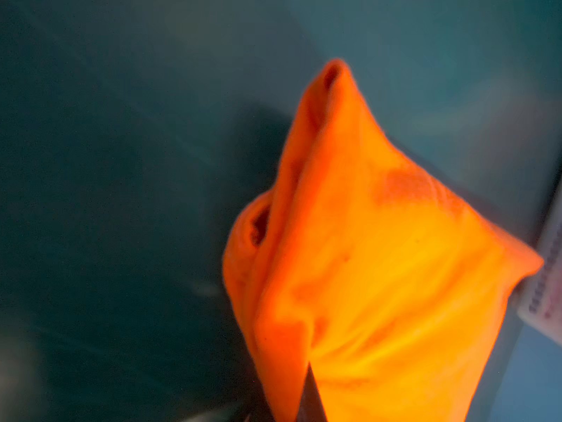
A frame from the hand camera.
3D distance between the point at [333, 16] and the point at [326, 395]:
5.2 inches
3D distance between the point at [170, 191] and the point at [547, 364]:
25.2 inches
3D distance between the point at [413, 292] and the point at [348, 36]:
4.0 inches
distance camera to the point at [170, 191]:
2.6 inches
